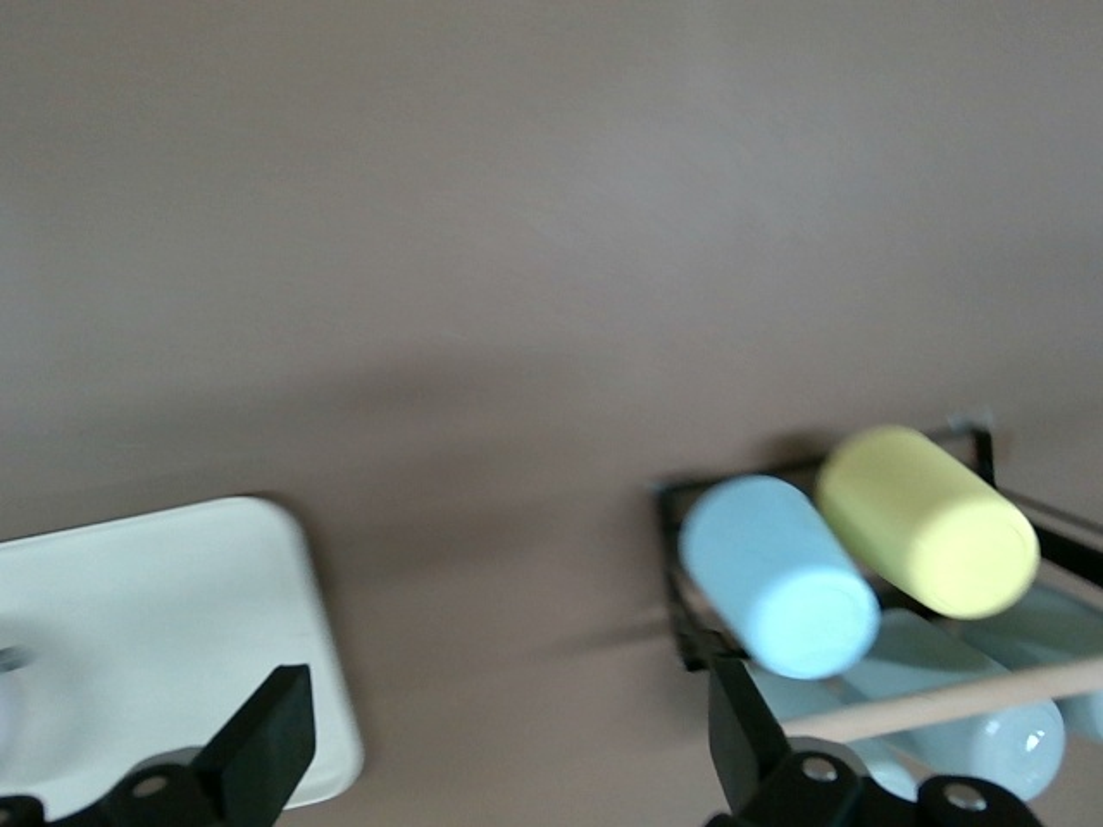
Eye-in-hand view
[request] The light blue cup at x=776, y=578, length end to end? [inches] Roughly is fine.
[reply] 4 in
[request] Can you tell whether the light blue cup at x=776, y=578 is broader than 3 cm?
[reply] yes
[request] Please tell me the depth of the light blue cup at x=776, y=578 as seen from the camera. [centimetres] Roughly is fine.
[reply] 29 cm
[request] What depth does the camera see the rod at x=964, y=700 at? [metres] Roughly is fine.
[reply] 0.28 m
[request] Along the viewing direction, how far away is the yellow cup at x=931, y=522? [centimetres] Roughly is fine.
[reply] 29 cm
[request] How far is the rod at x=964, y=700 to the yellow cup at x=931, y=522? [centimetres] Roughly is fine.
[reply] 8 cm
